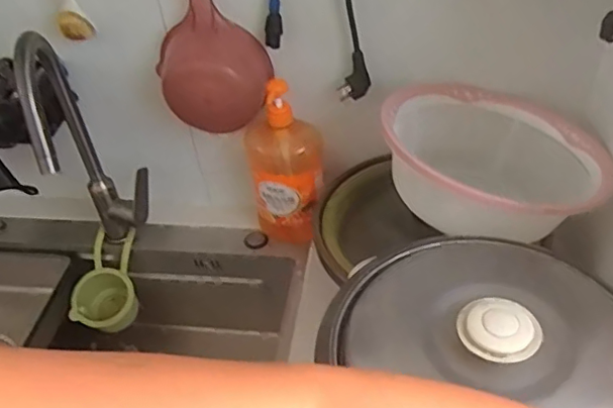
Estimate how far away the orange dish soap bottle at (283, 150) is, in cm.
89.8
